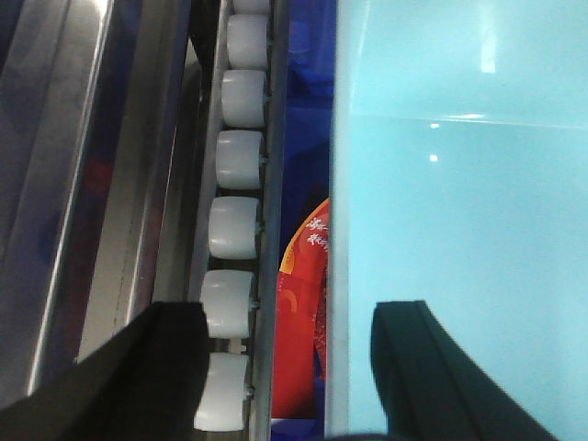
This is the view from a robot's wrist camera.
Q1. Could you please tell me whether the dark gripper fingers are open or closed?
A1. Open

Q2. Report the depth value at the pale turquoise plastic bin at (460, 185).
A2. 0.231 m

Q3. Next, the distance between the spot at (480, 36) and the pale turquoise plastic bin at (460, 185).
A3. 0.080 m

Q4. Which of the spot at (117, 375) and the spot at (509, 56) is at the front, depth-wise?
A4. the spot at (117, 375)

Q5. What distance separates the spot at (241, 113) from the camera?
A5. 0.250 m

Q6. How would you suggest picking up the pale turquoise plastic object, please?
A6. Pinch its left edge gently

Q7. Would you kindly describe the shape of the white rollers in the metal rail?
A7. Short cylinders

